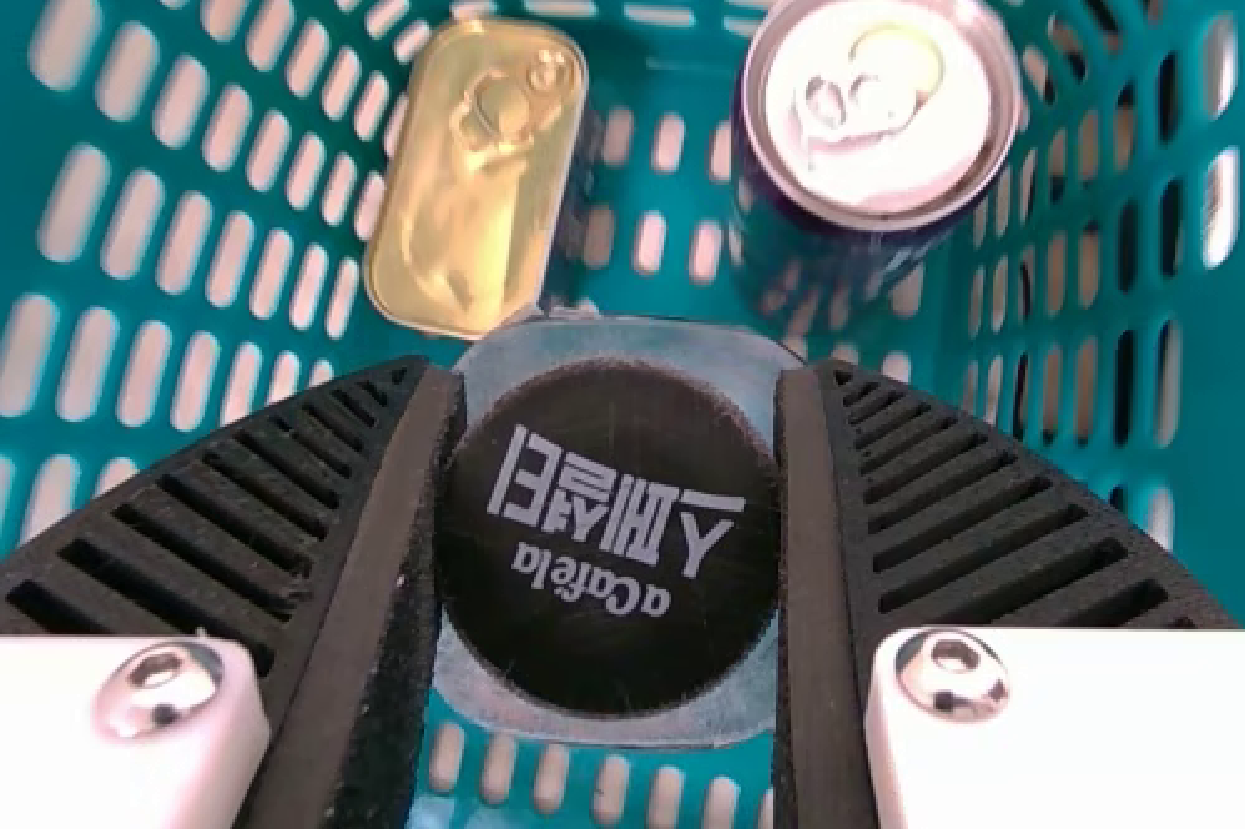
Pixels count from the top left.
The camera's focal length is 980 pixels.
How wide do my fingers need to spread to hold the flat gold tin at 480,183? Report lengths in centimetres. 6.2 centimetres
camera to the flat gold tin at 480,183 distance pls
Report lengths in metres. 0.301 metres
